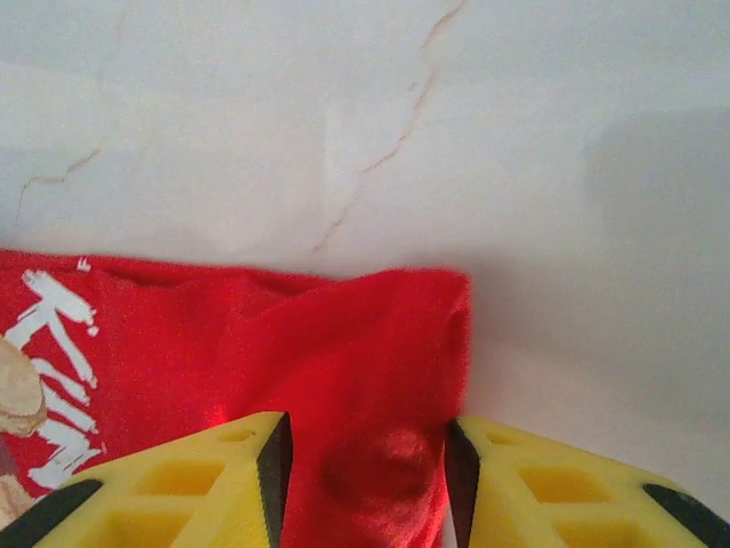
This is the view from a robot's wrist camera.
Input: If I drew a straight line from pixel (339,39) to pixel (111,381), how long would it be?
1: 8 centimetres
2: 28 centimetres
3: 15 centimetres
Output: 3
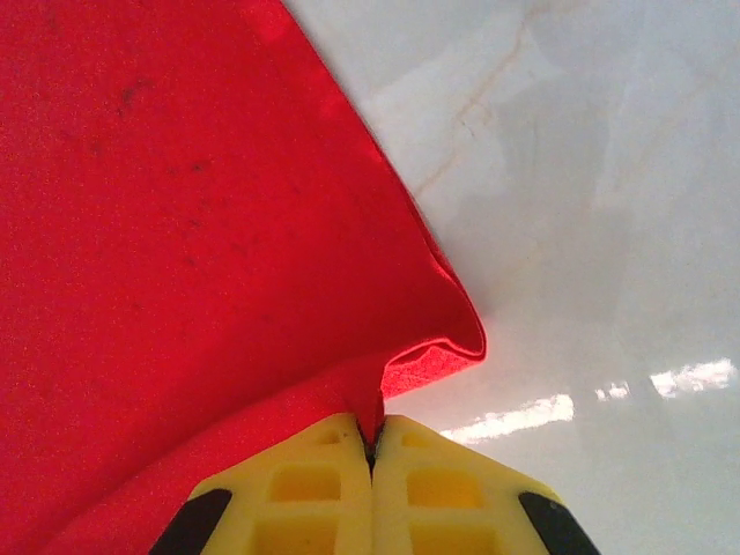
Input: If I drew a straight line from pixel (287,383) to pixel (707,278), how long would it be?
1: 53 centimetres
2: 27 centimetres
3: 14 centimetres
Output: 3
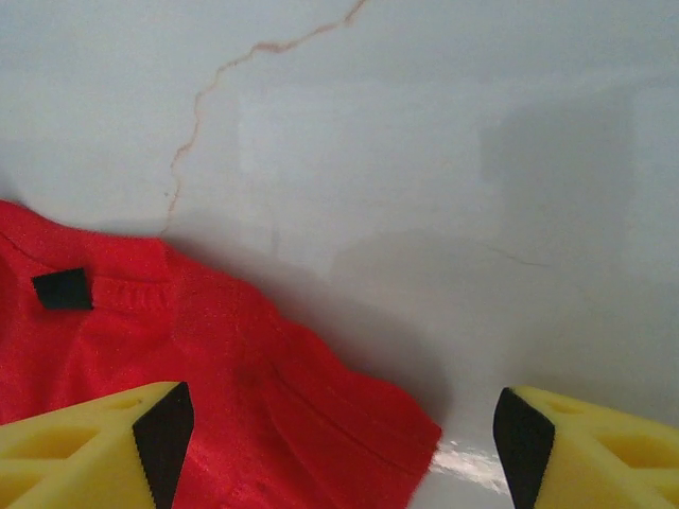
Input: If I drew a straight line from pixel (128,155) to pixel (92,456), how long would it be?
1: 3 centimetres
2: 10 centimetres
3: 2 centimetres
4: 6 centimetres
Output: 2
